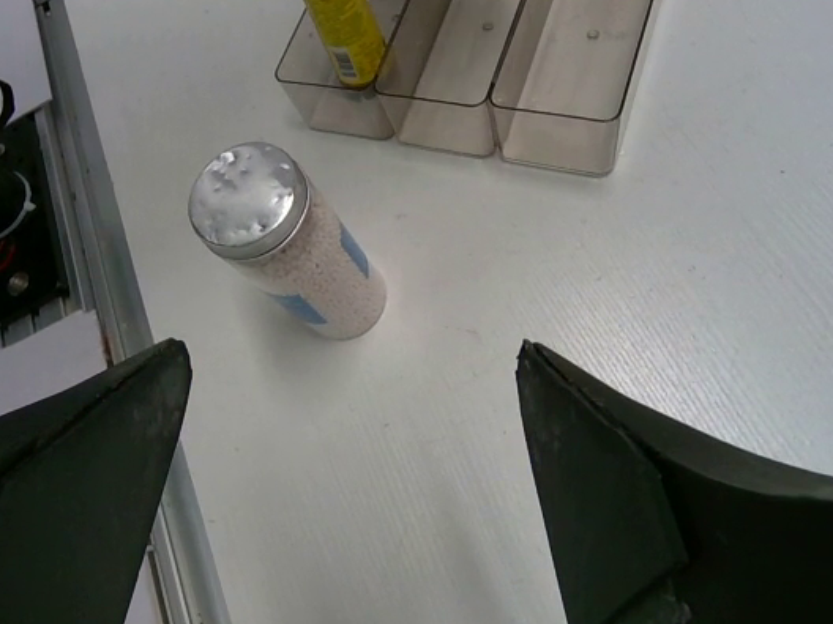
For the fingertips to be even with the shiny round lid @ x=250, y=193, the arm must advance 13.4 cm.
The arm's lateral step to align the jaws with the shiny round lid @ x=250, y=193 is 5.5 cm to the left.
